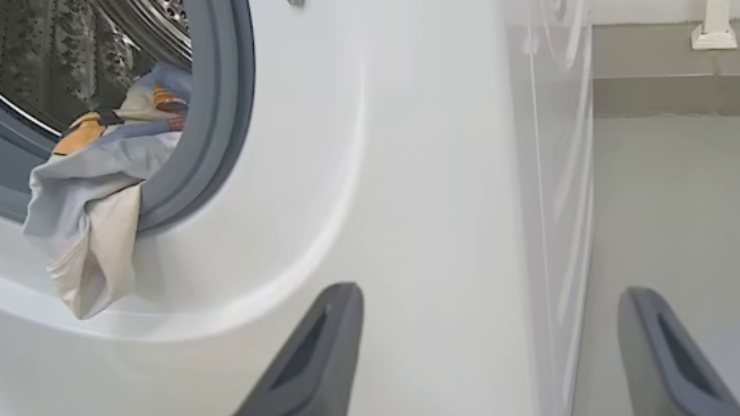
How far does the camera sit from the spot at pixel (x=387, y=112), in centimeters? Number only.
29.7
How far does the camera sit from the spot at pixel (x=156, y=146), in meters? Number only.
0.429
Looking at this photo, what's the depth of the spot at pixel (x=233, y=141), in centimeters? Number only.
37.0
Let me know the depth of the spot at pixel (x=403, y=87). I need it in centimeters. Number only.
28.6
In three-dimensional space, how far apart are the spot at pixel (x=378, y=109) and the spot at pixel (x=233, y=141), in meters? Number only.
0.106
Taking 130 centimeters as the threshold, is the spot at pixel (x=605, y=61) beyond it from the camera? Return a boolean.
false
